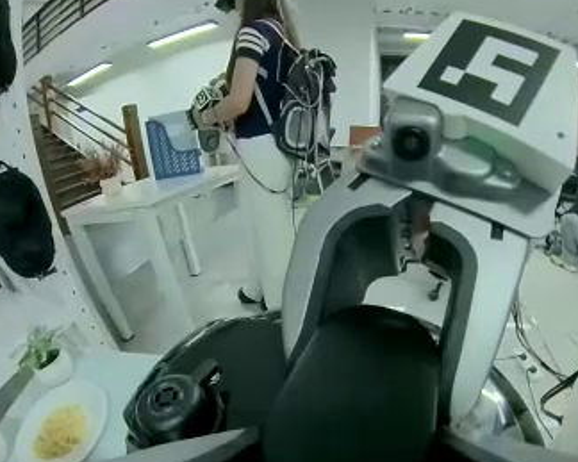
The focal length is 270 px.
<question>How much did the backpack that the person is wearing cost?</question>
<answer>The photo can't tell me what the backpack cost.</answer>
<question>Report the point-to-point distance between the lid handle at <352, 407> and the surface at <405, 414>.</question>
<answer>approx 18mm</answer>
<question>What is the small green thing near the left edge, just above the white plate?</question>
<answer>A potted plant</answer>
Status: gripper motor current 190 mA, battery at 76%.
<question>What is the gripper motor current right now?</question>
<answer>The gripper motor current is 190 mA.</answer>
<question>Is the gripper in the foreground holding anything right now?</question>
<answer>I can't tell for certain, because the gripper's own parts hide where its tips meet the dark round object below.</answer>
